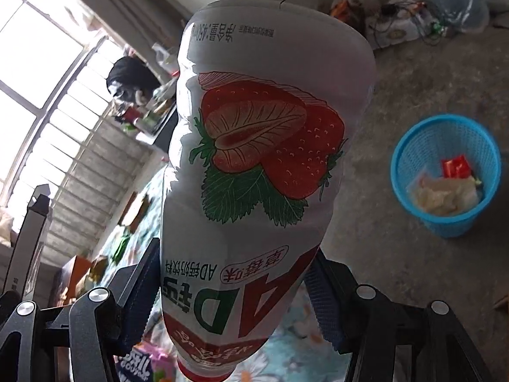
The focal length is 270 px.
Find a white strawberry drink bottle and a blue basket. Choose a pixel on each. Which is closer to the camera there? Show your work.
White strawberry drink bottle: at (276, 81), depth ~ 7.5 cm
Blue basket: at (445, 136), depth ~ 47.9 cm
Comparison: 7.5 < 47.9
Answer: white strawberry drink bottle
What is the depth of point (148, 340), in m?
0.33
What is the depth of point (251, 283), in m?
0.08
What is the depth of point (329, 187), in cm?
8.5
